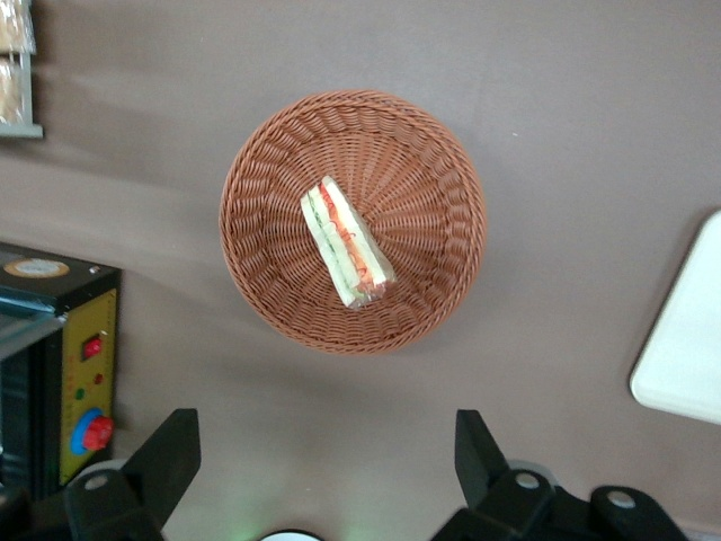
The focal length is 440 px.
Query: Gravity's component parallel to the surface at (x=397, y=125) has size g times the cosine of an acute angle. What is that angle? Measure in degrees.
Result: 25°
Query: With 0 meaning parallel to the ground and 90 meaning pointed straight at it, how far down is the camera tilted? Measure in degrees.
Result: 74°
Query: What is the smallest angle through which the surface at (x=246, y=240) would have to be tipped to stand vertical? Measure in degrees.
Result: 30°
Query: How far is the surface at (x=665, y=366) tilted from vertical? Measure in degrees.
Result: 89°
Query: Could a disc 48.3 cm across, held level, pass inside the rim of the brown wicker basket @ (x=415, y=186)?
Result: no
